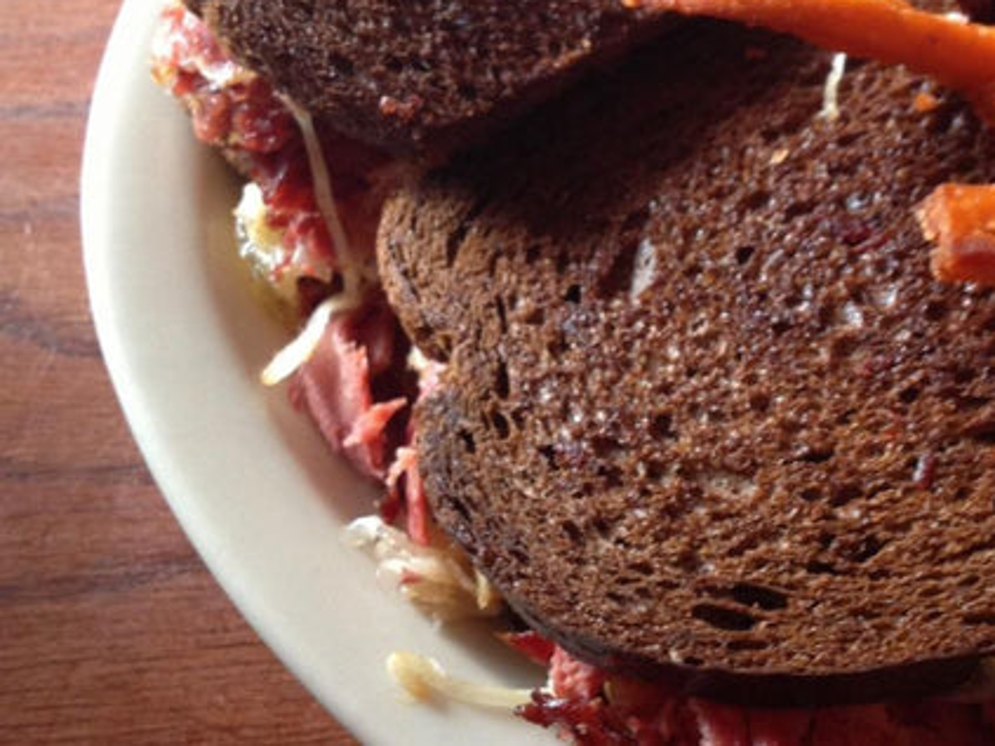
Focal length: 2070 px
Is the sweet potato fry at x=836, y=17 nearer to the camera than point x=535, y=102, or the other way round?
The sweet potato fry at x=836, y=17.
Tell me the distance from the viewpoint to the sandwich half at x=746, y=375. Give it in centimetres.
28.5 centimetres.
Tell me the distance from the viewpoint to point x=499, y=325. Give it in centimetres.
30.4 centimetres.
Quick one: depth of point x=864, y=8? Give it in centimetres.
27.0 centimetres.
